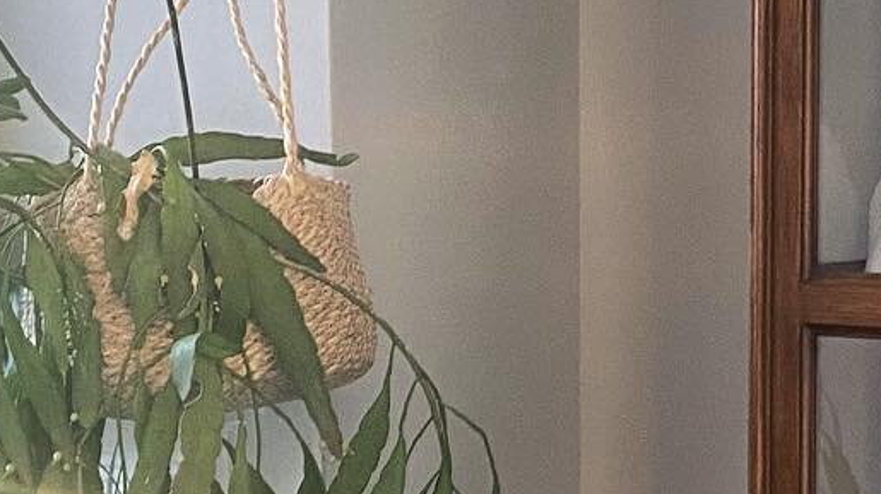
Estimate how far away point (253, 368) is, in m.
1.710
